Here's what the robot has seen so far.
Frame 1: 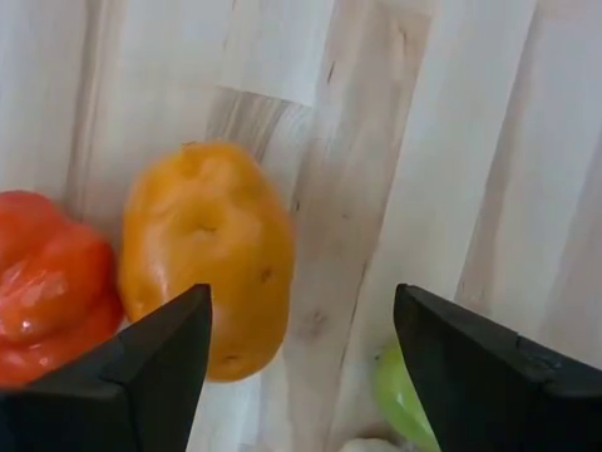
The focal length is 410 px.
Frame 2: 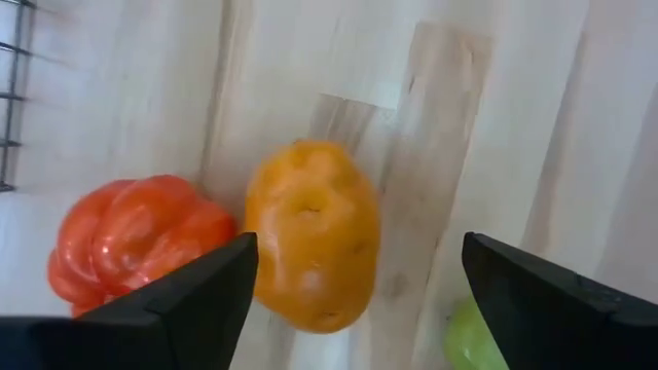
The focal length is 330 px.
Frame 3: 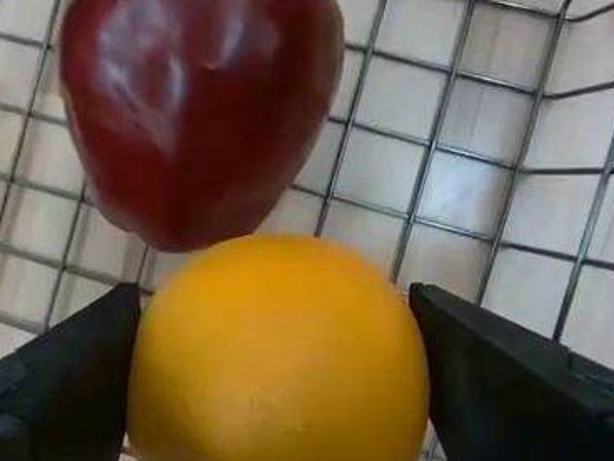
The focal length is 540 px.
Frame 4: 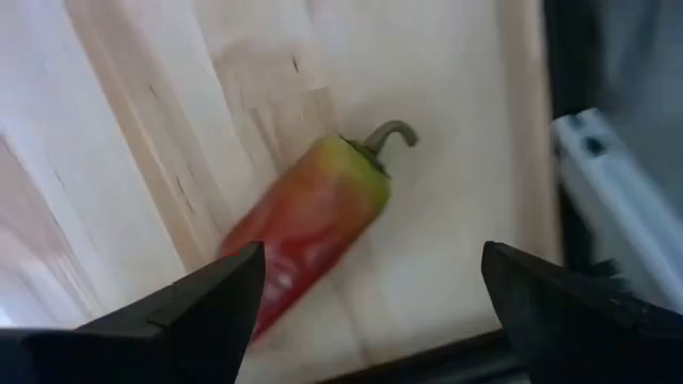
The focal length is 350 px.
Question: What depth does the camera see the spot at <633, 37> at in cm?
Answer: 15.3 cm

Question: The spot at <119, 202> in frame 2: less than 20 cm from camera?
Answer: Yes

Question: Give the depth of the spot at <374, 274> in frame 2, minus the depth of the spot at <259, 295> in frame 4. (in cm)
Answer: 5.8 cm

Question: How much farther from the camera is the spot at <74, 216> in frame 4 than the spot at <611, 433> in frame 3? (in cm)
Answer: 9.0 cm

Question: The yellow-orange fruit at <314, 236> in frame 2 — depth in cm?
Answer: 13.6 cm

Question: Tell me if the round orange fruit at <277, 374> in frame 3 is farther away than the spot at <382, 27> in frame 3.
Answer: No

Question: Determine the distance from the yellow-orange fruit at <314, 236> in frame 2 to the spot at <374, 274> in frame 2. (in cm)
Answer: 4.0 cm

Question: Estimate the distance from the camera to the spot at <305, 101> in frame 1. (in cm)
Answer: 17.9 cm

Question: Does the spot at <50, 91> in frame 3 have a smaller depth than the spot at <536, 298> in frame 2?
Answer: No

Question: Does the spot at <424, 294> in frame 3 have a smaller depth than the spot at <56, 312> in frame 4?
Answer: Yes

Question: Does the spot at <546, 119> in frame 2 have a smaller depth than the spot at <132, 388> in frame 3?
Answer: No

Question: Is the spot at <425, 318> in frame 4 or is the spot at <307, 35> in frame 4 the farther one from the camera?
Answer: The spot at <425, 318> in frame 4

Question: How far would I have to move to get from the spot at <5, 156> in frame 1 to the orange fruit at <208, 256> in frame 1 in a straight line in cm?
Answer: 11.3 cm

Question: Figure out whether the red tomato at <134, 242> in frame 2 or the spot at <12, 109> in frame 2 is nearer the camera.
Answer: The red tomato at <134, 242> in frame 2

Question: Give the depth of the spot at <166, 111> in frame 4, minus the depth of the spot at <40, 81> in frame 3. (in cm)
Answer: -4.1 cm

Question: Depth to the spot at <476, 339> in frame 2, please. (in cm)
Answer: 16.2 cm

